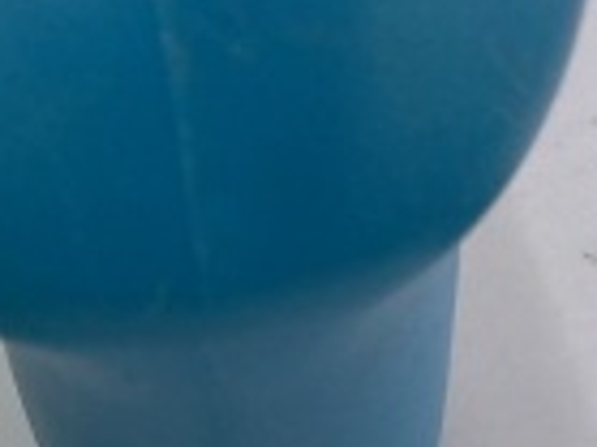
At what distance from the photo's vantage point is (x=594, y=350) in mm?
205

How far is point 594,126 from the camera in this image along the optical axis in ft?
0.789

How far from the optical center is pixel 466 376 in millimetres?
201

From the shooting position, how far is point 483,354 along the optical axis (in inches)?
8.03

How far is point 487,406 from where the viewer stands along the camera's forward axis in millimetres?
197

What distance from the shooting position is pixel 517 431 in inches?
7.63

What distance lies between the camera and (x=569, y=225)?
223 millimetres

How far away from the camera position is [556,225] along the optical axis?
0.224 metres

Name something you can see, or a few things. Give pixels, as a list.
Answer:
- bottle [182, 156]
